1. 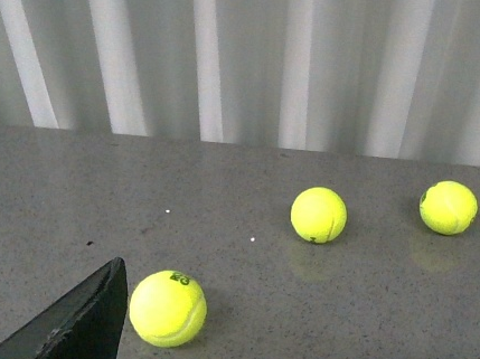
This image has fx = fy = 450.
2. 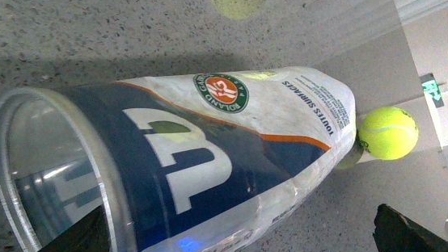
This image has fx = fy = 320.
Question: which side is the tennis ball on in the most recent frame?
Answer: right

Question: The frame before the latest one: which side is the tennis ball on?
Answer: left

